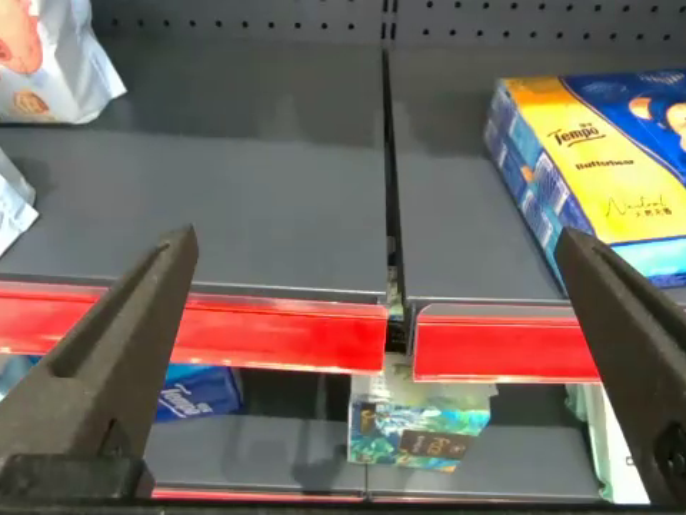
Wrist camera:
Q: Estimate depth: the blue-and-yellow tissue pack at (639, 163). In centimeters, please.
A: 25.5 cm.
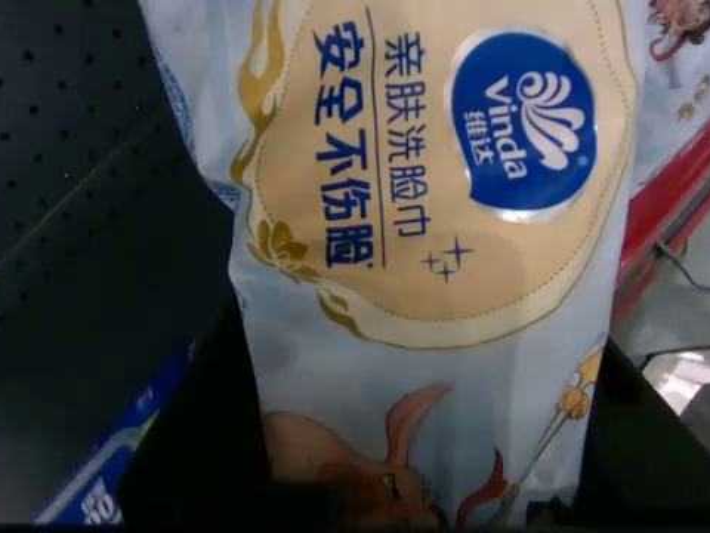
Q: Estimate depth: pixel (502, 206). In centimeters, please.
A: 7.3 cm.
